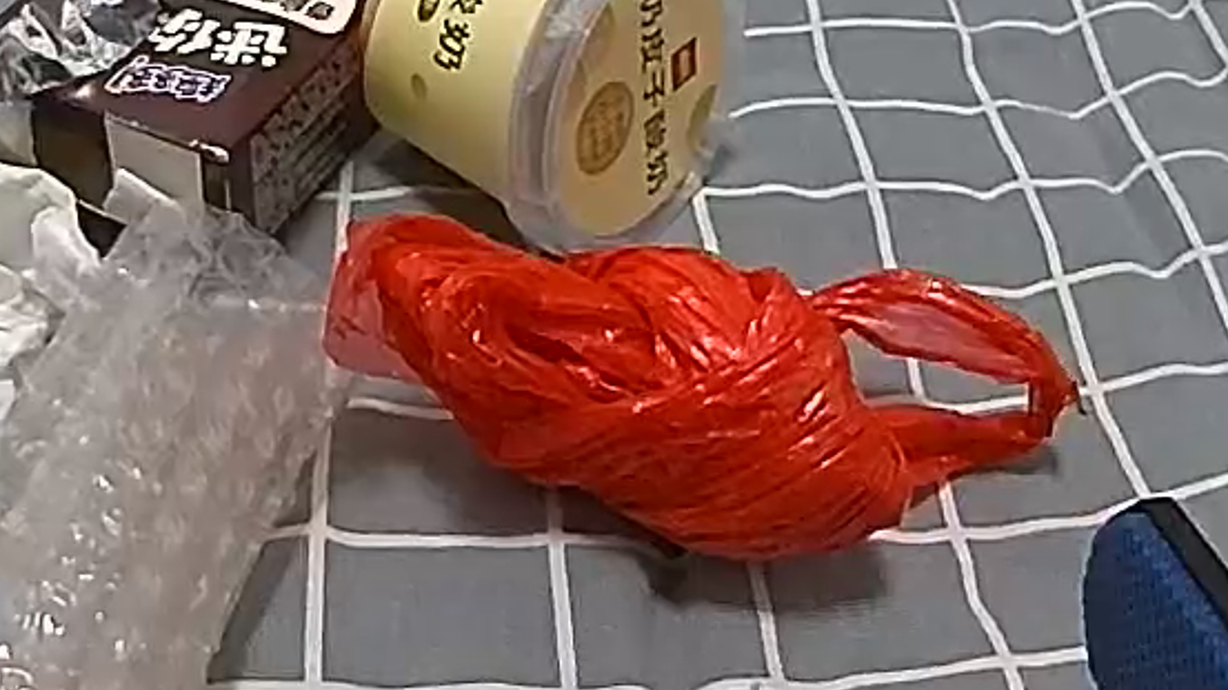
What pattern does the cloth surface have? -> It has a grid of white lines on a grey background.
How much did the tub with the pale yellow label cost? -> I can't tell what it cost from this photo.
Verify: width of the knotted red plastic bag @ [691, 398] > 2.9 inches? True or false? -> False.
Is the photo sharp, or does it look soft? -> It looks somewhat soft and grainy, with fine details smeared.
